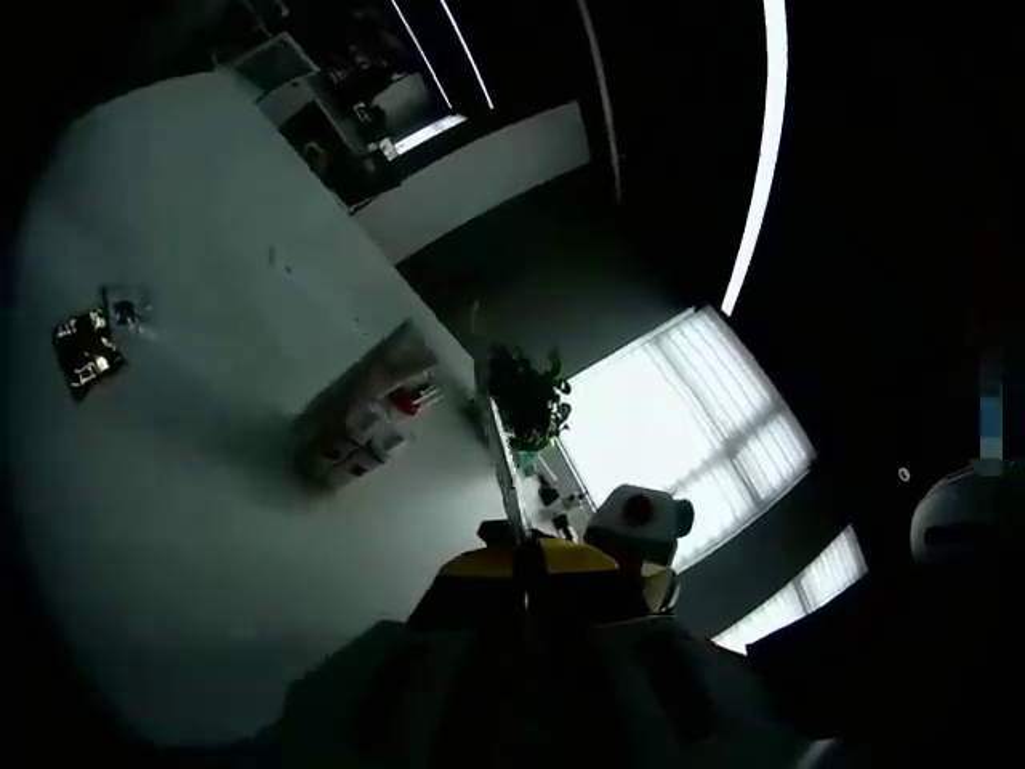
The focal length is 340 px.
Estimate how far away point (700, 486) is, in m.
2.188
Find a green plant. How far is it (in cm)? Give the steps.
Position in the image: (529, 393)
Endpoints: (530, 359), (530, 450)
Size in pixels = 450 - 359 = 91 px
Actual size: about 33.0 cm
Distance from the camera = focal length * actual size / size in pixels = 340 * 33.0 / 91 = 123.3 cm
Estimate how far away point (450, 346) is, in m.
1.428
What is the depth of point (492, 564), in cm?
9.7
